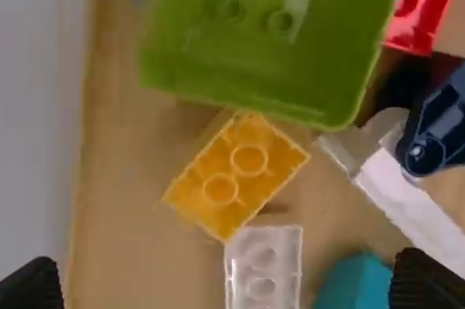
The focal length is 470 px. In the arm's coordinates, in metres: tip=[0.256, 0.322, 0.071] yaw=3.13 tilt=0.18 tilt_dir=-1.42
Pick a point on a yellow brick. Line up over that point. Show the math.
Yellow brick: pixel (239, 174)
Going straight down, the gripper lands at: (232, 149)
Gap right in the picture ≈ 0.002 m
Gap up in the picture ≈ -0.009 m
Picture right, in the arm's axes = (cos(yaw), sin(yaw)) = (cos(3.13), sin(3.13)) = (-1.000, 0.012)
Picture up, in the arm's axes = (-sin(yaw), cos(yaw)) = (-0.012, -1.000)
Move = gap right · picture right + gap up · picture up = 0.002 · (-1.000, 0.012) + (-0.009) · (-0.012, -1.000) = (-0.002, 0.009) m
New position = tip + move = (0.256, 0.322) + (-0.002, 0.009) = (0.254, 0.331) m
Distance to move = √((-0.002)² + 0.009²) = 0.009 m
Already lined up (within 0.02 m)? 0.009 < 0.02, so yes
